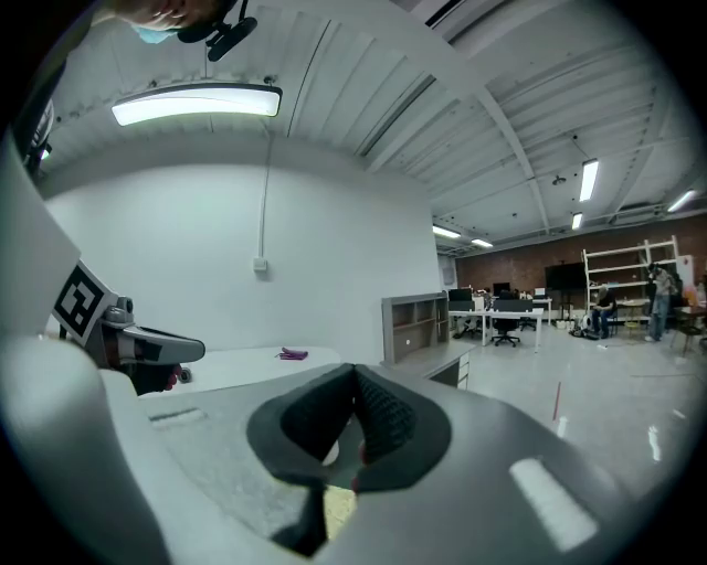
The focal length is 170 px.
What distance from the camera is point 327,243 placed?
133.1 cm

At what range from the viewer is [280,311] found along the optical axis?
1.12m

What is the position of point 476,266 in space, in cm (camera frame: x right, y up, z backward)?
(407.6, 53.7, -486.7)

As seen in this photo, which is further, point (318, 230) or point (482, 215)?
point (482, 215)

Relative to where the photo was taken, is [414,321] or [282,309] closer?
[282,309]

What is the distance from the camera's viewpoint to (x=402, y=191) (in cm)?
181.8

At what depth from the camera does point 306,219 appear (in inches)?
49.66

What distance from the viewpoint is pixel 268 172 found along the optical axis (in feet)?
3.71

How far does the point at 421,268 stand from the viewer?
6.065ft

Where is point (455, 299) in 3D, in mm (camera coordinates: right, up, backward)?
(2457, -419, -3710)

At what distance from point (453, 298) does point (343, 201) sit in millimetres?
3629

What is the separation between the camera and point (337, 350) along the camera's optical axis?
129.9 centimetres

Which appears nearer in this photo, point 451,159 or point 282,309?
point 282,309

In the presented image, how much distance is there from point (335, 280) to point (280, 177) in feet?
3.23

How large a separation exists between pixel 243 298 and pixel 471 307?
4.16 m

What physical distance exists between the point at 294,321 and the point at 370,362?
78.5 centimetres

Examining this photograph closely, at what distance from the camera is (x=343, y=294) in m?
1.36
